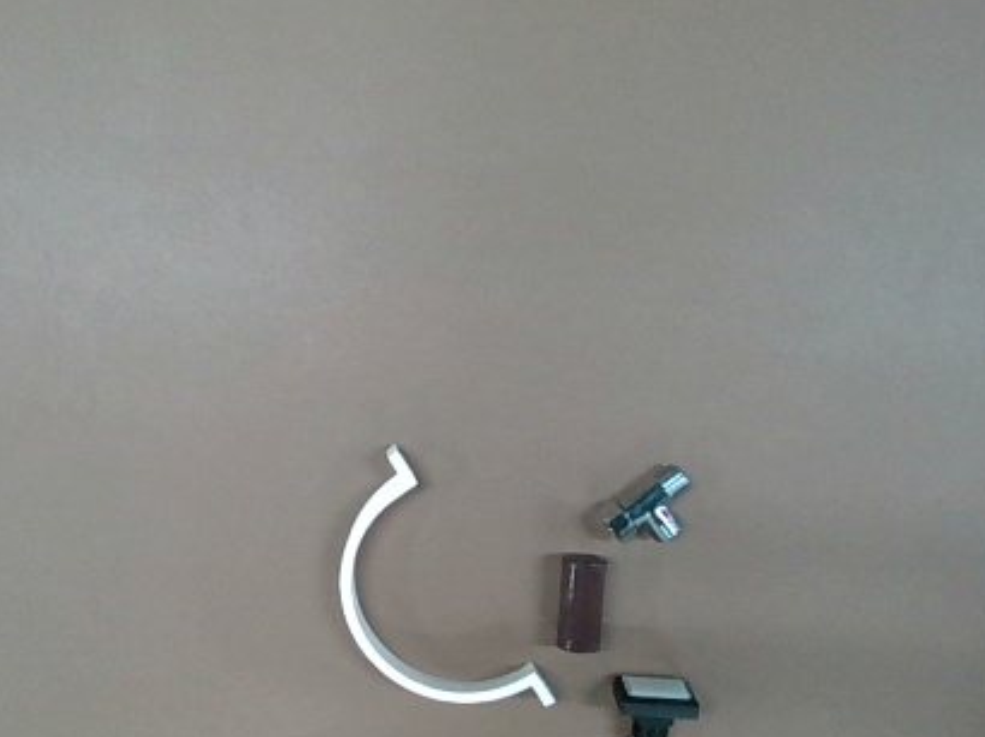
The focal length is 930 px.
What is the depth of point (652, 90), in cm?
58.1
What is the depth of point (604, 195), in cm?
59.1
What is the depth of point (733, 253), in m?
0.591
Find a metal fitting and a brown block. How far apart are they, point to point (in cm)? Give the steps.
Metal fitting: pixel (647, 510), depth ≈ 59.7 cm
Brown block: pixel (577, 603), depth ≈ 60.3 cm
Offset across the image ≈ 7.5 cm
Depth offset = 60.3 - 59.7 = 0.6 cm
Total distance = √(offset across the image² + depth offset²) = √(7.5² + 0.6²) = 7.5 cm
